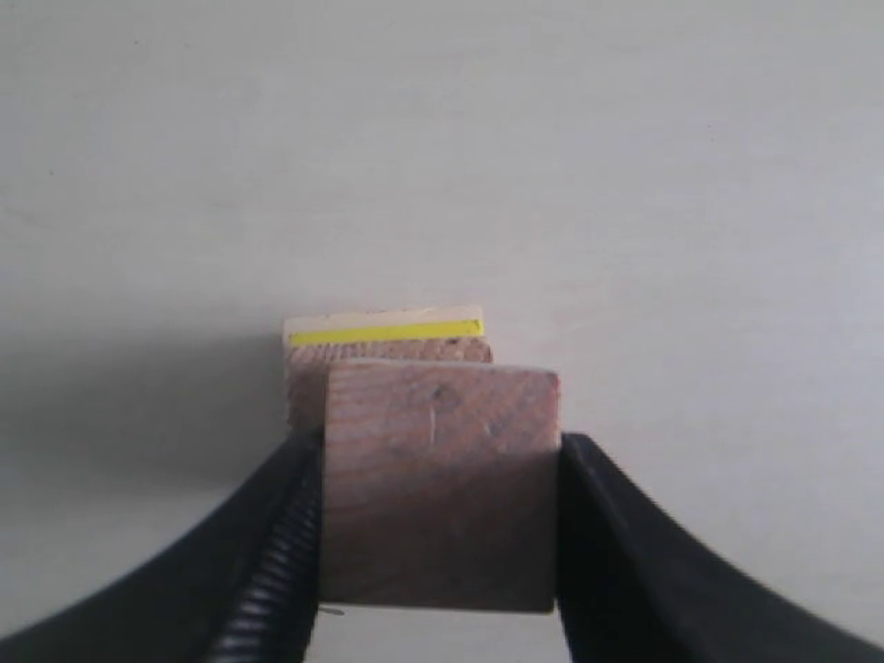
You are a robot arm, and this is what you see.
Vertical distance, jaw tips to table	0.221 metres
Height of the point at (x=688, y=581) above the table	0.270 metres
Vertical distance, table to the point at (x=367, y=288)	0.000 metres
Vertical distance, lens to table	0.343 metres
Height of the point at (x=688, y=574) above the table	0.268 metres
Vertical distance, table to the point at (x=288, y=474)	0.243 metres
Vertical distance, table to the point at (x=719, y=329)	0.000 metres
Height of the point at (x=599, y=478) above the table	0.245 metres
